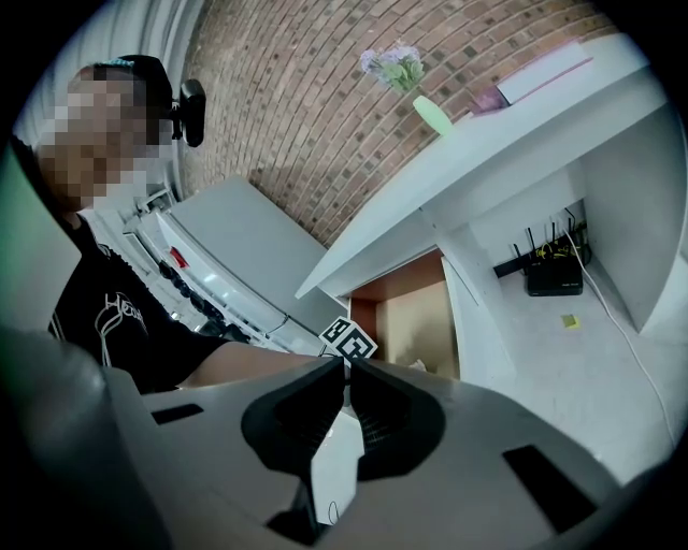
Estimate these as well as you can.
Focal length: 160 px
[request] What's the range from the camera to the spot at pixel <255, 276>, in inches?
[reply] 28 in
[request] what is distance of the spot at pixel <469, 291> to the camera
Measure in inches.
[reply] 10 in
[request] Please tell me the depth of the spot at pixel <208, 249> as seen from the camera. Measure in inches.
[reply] 24 in
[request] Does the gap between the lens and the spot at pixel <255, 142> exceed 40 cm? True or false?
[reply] True
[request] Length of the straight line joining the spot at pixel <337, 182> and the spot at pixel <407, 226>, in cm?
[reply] 71 cm
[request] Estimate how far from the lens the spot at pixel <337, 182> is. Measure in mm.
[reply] 785 mm
